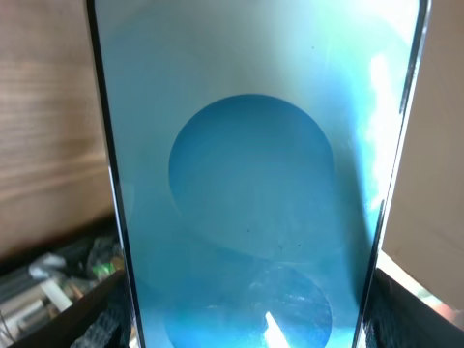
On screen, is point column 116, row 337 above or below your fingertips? In the photo, point column 116, row 337 is below the fingertips.
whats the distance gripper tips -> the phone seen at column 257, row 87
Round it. The fingertips are 2 inches from the phone seen at column 257, row 87.
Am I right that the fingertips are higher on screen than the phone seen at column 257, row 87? No.
